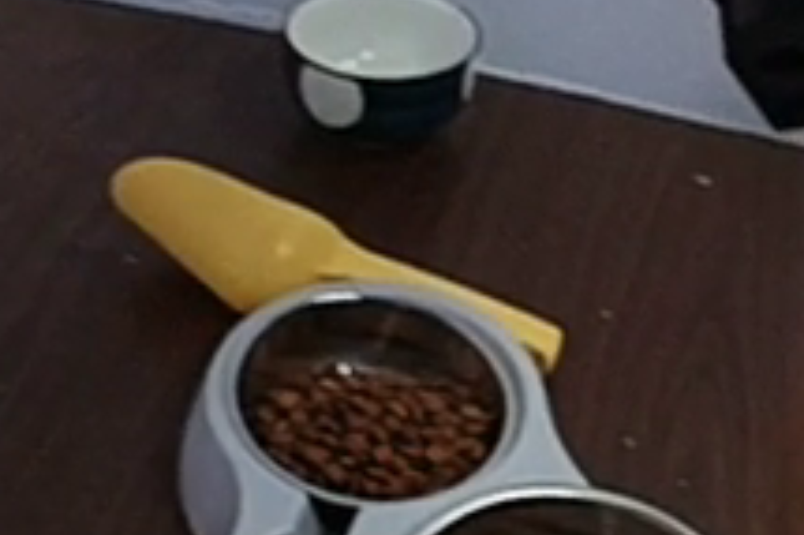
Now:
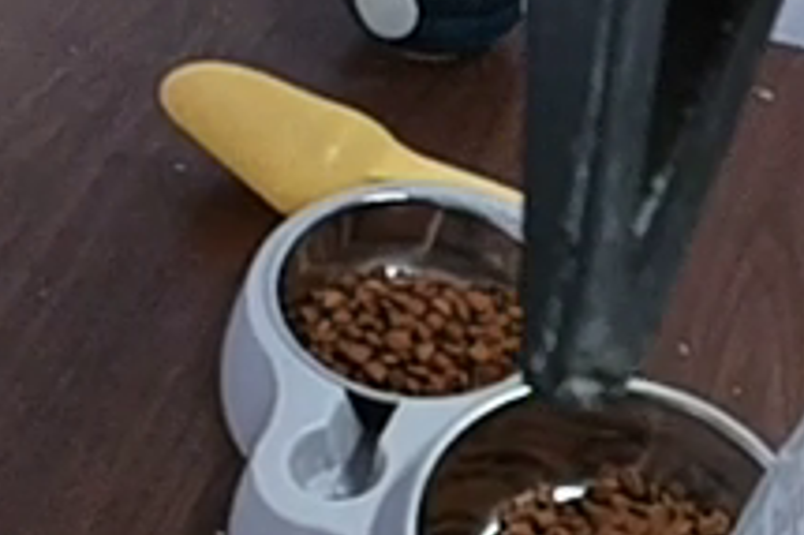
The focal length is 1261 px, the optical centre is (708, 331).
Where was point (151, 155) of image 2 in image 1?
[102, 247]
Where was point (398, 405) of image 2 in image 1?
[359, 510]
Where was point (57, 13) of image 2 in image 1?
[3, 95]
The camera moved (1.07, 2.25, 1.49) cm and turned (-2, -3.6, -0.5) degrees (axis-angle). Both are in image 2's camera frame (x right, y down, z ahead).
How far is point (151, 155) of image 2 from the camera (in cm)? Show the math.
Match in image 1: (102, 247)
Lens distortion: too large to triangulate
Depth by eye ≈ 59.1 cm
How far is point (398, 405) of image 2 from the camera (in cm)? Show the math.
Match in image 1: (359, 510)
Lens distortion: too large to triangulate
Depth by eye ≈ 43.8 cm
